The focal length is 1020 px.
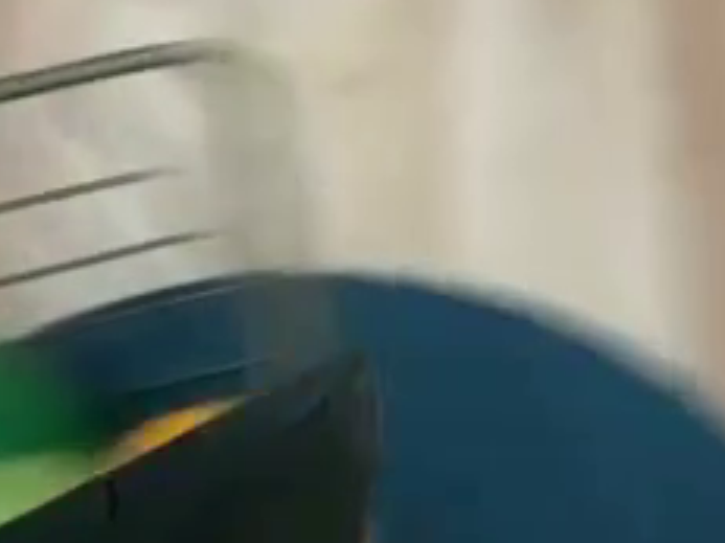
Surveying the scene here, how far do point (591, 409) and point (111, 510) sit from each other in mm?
237

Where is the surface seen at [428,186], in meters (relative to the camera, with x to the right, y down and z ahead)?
(0.023, -0.028, 0.337)

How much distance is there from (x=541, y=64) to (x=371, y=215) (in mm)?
78

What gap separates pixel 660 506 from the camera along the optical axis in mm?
283

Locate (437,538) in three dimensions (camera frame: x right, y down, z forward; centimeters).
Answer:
(2.3, 7.6, 29.6)

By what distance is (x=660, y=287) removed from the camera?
1.005 ft

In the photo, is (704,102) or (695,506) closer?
(695,506)

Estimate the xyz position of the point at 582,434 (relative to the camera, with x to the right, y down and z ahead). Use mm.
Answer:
(65, 48, 296)

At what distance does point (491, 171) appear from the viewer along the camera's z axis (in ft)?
1.093

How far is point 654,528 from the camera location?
0.282m

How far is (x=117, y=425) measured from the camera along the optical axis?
0.329 m

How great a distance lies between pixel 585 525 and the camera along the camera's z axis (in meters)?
0.287

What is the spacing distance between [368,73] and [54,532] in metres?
0.295

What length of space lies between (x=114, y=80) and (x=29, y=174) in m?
0.042

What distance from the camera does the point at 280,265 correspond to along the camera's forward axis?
13.30 inches

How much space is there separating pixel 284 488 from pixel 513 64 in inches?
10.97

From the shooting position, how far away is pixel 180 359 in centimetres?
33.3

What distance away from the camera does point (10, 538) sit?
75 mm

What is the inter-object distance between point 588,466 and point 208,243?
0.141 meters
